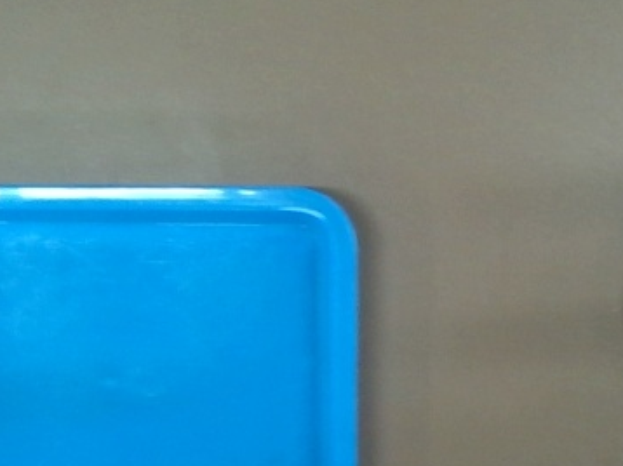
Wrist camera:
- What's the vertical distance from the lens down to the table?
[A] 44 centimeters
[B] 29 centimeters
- [A] 44 centimeters
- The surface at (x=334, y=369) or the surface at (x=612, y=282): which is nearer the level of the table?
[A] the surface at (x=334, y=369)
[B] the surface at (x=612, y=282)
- [B] the surface at (x=612, y=282)
